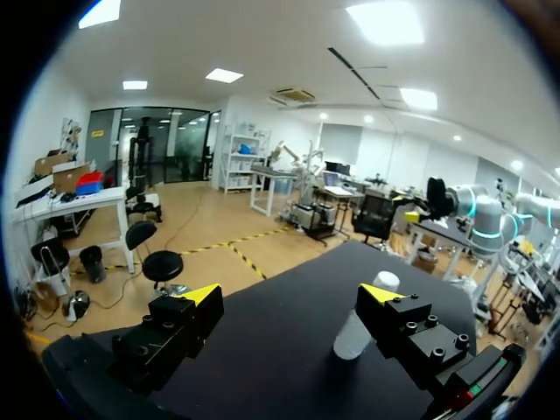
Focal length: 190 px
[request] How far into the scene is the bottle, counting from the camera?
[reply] 0.26 meters
